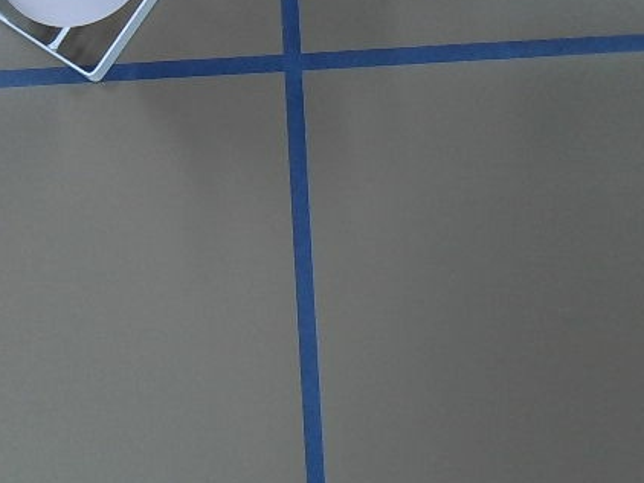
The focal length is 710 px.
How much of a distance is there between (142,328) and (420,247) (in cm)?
16.0

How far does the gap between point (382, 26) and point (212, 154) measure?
11.9cm

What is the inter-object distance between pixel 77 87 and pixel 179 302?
134mm

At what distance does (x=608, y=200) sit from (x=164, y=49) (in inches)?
10.29

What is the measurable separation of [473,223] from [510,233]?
0.021 m

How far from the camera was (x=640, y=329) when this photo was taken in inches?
15.97

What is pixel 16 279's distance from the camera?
1.261 ft

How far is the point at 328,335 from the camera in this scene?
39.5 centimetres

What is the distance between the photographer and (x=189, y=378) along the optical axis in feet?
1.278

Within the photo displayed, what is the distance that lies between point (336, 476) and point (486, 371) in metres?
0.100

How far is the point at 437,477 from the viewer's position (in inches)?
15.64

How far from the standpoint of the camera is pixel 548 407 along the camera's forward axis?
0.402m

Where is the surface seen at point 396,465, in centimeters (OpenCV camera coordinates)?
(4.0, 12.3, 39.6)

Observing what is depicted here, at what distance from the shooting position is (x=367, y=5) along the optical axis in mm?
400

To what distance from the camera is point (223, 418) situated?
0.390m

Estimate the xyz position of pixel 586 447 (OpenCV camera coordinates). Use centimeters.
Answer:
(14.4, 11.2, 40.3)

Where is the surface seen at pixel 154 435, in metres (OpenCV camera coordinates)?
(-0.092, 0.107, 0.388)

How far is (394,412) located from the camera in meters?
0.397
